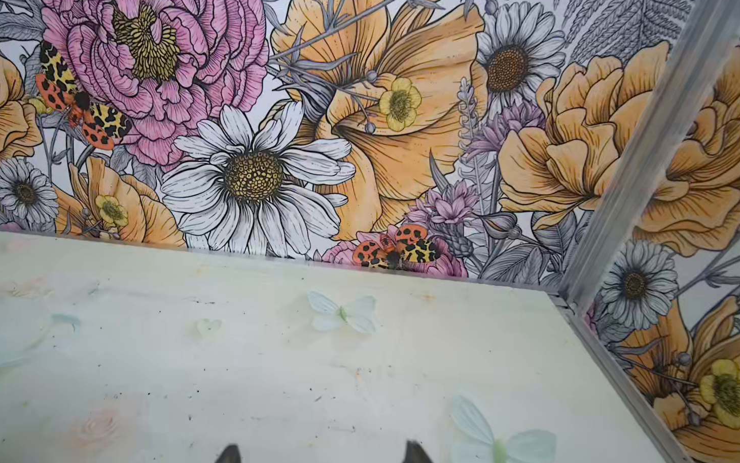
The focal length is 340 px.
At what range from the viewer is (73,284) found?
1.490 feet

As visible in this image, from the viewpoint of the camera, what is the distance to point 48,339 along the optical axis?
0.36 m

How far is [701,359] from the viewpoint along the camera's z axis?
442mm

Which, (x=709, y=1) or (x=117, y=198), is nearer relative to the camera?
(x=709, y=1)

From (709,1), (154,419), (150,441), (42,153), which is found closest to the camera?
(150,441)

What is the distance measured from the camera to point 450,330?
19.36 inches

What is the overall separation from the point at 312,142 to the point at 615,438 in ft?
1.68

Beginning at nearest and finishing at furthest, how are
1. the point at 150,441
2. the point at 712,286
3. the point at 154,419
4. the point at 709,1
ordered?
the point at 150,441, the point at 154,419, the point at 712,286, the point at 709,1

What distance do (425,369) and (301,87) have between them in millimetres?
406

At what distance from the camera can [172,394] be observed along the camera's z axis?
0.33 metres

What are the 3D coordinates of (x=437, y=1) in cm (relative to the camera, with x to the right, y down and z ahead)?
(8.0, -27.1, 48.2)

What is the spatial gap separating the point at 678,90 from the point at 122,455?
749 mm

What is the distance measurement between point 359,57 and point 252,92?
0.16 meters

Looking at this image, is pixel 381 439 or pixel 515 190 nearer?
pixel 381 439

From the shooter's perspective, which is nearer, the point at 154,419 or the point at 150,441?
the point at 150,441

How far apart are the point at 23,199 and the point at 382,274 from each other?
691mm

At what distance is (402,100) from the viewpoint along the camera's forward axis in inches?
20.74

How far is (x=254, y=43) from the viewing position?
488 millimetres

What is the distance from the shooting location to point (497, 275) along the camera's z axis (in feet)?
2.15

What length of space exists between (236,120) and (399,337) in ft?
1.30

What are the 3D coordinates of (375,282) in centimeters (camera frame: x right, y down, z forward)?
(0.4, 8.2, 56.9)

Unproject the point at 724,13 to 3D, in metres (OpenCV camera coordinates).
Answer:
(0.397, -0.229, 0.484)

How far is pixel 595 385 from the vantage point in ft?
1.46
